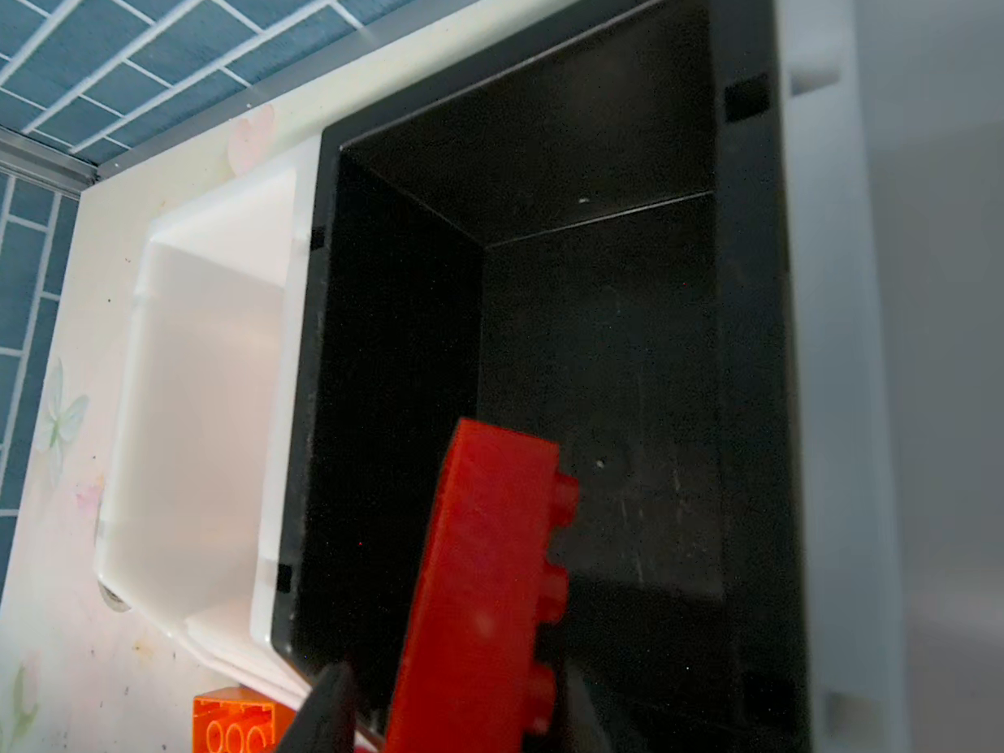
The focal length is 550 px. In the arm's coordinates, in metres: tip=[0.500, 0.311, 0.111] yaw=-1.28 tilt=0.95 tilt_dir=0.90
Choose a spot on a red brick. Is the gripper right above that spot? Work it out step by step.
Red brick: pixel (483, 585)
Going straight down, the gripper lands at: (633, 623)
Offset right in the image ≈ 0.018 m (as if seen from straight overhead; perspective puts the point's pixel left of the landing spot)
Offset up in the image ≈ 0.017 m
Image right, in the arm's axes = (cos(yaw), sin(yaw)) = (cos(-1.28), sin(-1.28)) = (0.287, -0.958)
Image up, in the arm's axes = (-sin(yaw), cos(yaw)) = (0.958, 0.287)
Move = offset right × image right + offset up × image up = 0.018 × (0.287, -0.958) + 0.017 × (0.958, 0.287) = (0.021, -0.012) m
Goal = tip + move = (0.500, 0.311) + (0.021, -0.012) = (0.521, 0.299) m
Length of the move = √(0.021² + (-0.012)²) = 0.024 m
Lined up (within 0.02 m)? 0.024 ≥ 0.02, so no
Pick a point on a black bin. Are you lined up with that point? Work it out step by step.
Black bin: pixel (583, 118)
Going straight down, the gripper lands at: (633, 623)
Offset right in the image ≈ 0.017 m (as if seen from straight overhead; perspective puts the point's pixel left of the landing spot)
Offset up in the image ≈ 0.121 m
Image right, in the arm's axes = (cos(yaw), sin(yaw)) = (cos(-1.28), sin(-1.28)) = (0.287, -0.958)
Image up, in the arm's axes = (-sin(yaw), cos(yaw)) = (0.958, 0.287)
Move = offset right × image right + offset up × image up = 0.017 × (0.287, -0.958) + 0.121 × (0.958, 0.287) = (0.121, 0.018) m
Goal = tip + move = (0.500, 0.311) + (0.121, 0.018) = (0.621, 0.329) m
Length of the move = √(0.121² + 0.018²) = 0.122 m
Lined up (within 0.02 m)? 0.122 ≥ 0.02, so no
